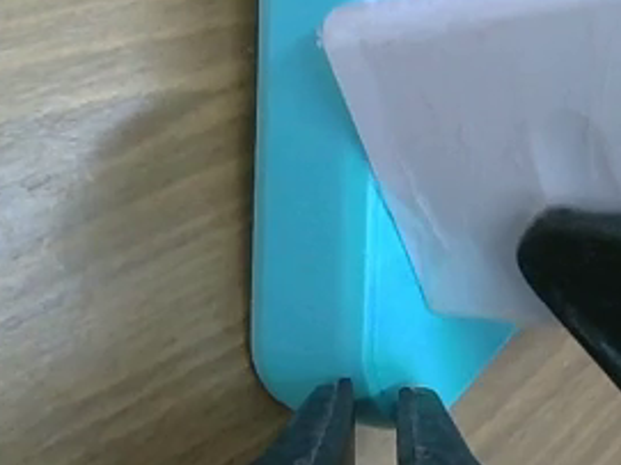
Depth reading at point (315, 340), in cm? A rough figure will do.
15
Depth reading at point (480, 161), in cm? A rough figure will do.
12
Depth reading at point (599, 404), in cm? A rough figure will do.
22
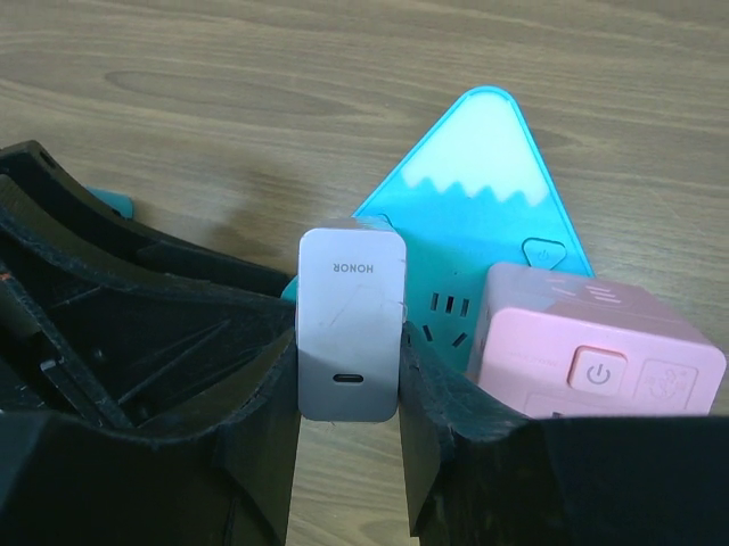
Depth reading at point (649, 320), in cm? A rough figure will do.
13
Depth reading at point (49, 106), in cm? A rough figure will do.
27
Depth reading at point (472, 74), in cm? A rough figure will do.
22
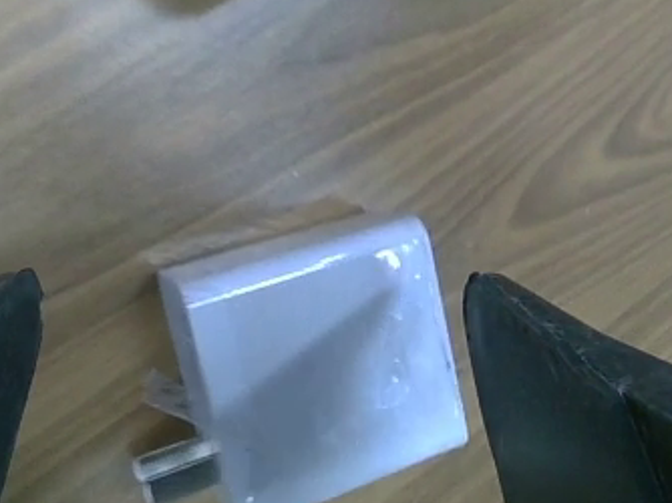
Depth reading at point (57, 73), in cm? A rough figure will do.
16
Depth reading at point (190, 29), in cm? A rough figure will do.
17
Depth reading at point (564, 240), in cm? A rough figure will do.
22
